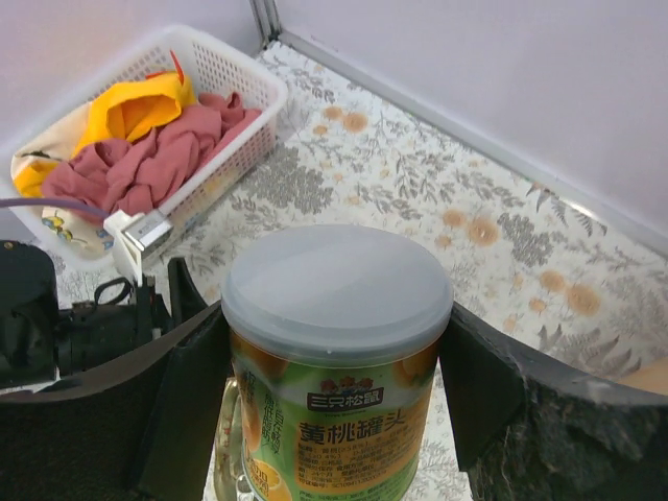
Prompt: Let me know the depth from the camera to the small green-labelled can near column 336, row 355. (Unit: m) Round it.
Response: That's 0.10 m.

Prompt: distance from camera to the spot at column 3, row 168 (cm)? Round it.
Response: Around 53 cm.

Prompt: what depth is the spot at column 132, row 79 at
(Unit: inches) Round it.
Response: 24 in or so.

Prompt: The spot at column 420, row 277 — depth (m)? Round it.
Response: Somewhere near 0.13 m.

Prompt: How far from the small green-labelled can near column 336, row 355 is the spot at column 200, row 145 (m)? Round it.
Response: 0.46 m or so.

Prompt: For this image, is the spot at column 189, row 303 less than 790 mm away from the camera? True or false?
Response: true

